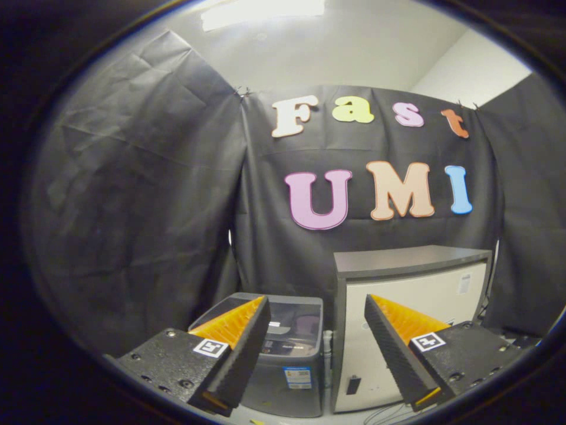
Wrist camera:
The range from the camera to the surface at (230, 189) is 79.5 cm.
The range from the camera to the surface at (385, 94) is 78.6 cm.
The range from the camera to the surface at (231, 158) is 81.0 cm.
The range from the camera to the surface at (175, 277) is 52.5 cm.
